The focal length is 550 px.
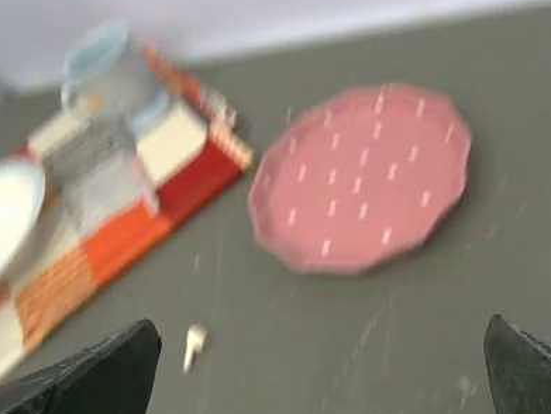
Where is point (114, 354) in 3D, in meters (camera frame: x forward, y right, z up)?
(0.122, -0.035, -0.032)

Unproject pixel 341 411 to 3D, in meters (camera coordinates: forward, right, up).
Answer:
(0.366, 0.045, -0.141)

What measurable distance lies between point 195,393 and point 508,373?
0.347 meters

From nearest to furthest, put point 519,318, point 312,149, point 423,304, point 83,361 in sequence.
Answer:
point 83,361 → point 519,318 → point 423,304 → point 312,149

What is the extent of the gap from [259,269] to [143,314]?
0.391 feet

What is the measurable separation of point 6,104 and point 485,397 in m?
0.864

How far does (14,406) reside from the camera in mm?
89

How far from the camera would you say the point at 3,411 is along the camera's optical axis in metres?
0.087

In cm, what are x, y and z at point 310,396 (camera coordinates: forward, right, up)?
(38.4, 2.5, -13.5)

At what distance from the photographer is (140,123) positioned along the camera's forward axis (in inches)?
27.38

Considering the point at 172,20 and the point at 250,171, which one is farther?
the point at 172,20

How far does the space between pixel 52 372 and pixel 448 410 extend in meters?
0.291

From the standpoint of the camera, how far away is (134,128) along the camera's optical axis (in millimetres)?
698

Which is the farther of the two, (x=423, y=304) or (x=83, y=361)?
(x=423, y=304)

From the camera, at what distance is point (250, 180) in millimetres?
555

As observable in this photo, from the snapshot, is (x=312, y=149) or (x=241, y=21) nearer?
(x=312, y=149)

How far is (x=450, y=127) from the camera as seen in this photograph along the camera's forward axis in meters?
0.458

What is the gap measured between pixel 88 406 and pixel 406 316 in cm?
31.2

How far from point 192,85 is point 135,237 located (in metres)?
0.221

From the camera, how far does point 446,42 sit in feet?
1.810

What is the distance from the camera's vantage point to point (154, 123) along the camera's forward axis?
0.690 metres

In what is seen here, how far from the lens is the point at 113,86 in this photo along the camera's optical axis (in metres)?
0.648

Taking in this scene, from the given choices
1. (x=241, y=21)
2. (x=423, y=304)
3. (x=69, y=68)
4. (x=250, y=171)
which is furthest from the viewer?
(x=241, y=21)
